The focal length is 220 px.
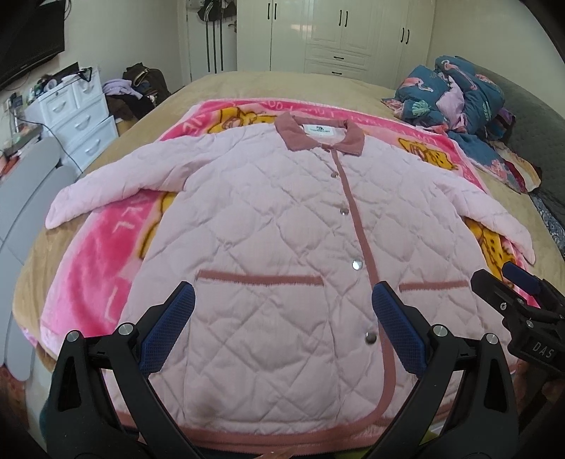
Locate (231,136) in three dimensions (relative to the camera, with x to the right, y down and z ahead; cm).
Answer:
(-11.8, -20.5, 46.5)

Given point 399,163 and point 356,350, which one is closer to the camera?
point 356,350

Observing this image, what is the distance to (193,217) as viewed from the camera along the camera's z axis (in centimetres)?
29.8

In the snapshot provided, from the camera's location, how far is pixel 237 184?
0.358m

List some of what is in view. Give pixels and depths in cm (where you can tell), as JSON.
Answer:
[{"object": "pink cartoon blanket", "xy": [95, 254]}, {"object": "pale pink quilted jacket", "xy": [268, 226], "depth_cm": 29.9}, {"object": "tan bed", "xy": [247, 85], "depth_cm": 100.5}]

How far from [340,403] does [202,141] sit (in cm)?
51.9

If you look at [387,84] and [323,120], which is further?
[387,84]

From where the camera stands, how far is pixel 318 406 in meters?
0.151

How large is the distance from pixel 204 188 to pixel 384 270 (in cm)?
30.1

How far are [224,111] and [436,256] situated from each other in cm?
66.3

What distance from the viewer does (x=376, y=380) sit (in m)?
0.166

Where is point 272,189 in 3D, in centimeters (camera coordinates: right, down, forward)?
(-1.6, -5.9, 35.6)

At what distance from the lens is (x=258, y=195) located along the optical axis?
0.343m

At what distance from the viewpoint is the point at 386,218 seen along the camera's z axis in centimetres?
33.1

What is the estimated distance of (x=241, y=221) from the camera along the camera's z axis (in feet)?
0.986

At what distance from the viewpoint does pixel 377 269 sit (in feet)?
0.858

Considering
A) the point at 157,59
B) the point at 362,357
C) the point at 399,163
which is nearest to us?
the point at 362,357

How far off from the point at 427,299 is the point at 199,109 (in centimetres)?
82.6
